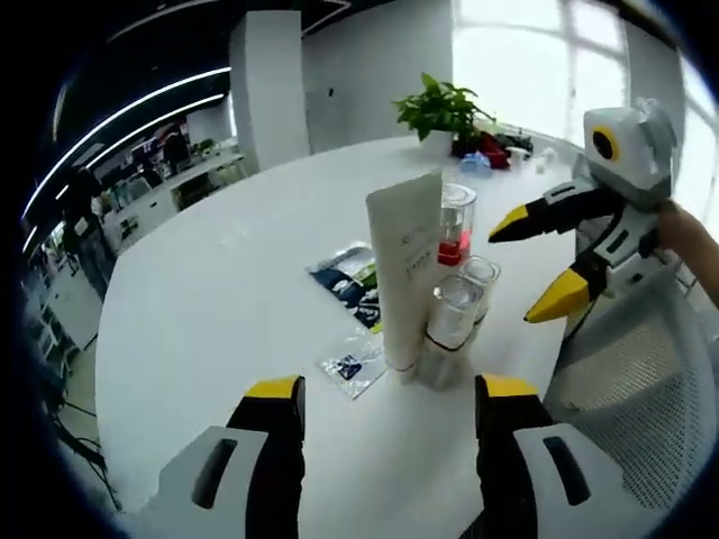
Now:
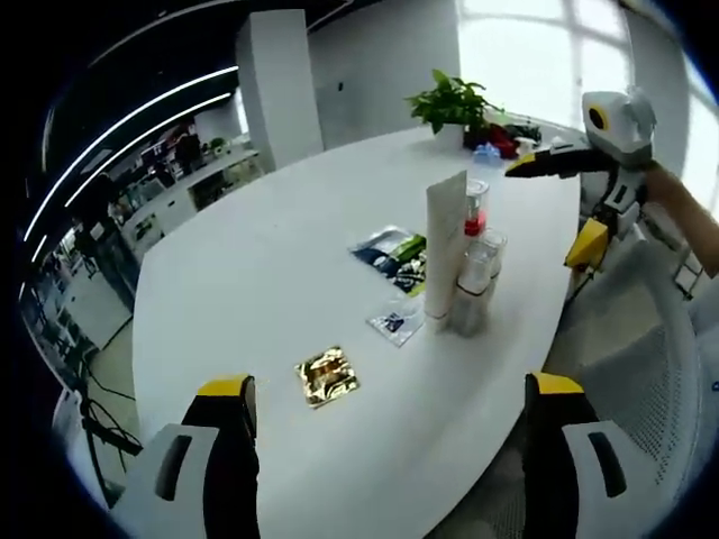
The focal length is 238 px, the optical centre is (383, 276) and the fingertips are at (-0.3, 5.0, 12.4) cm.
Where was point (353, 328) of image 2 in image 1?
[301, 369]
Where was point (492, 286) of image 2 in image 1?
[474, 334]
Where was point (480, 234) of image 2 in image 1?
[461, 263]
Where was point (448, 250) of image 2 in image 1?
[411, 287]
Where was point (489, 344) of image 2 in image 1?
[468, 396]
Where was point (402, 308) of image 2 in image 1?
[361, 349]
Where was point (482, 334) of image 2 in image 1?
[459, 386]
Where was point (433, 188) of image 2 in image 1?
[378, 195]
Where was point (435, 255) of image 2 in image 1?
[391, 293]
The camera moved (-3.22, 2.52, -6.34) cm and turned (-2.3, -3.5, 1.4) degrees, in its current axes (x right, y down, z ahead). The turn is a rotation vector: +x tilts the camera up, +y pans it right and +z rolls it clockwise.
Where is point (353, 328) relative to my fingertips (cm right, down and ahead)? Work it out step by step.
Same point in image 1: (301, 369)
Lens distortion: too large to triangulate
Estimated depth ≈ 30.1 cm
Right of the camera ≈ -3.9 cm
Down from the camera ≈ 6.7 cm
From the fingertips = (right, down, depth) - fingertips = (-3.9, 6.7, 30.1) - (-0.3, 5.0, 12.4) = (-3.6, 1.7, 17.7) cm
Between the fingers? no
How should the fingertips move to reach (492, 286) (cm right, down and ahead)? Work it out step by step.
Same point in image 1: (474, 334)
Lens distortion: small
Without the rotation = (474, 334) rotated by (2.3, 3.5, -1.4) degrees = (491, 323)
Shift in y = 323 - 286 = 37 px
Pixels from centre = 323 - 276 = 47 px
Depth = (focal length · move down - pixels from centre · move ahead) / shift = (238 · 2.52 - 47 · (-6.34)) / 37 = (599.76 - (-297.98)) / 37 = 897.74 / 37 = 24.3 cm
Right of the camera ≈ 12.0 cm
Down from the camera ≈ 1.1 cm
From the fingertips = (right, down, depth) - fingertips = (12.0, 1.1, 24.3) - (-0.3, 5.0, 12.4) = (12.3, -3.9, 11.9) cm
Between the fingers? no
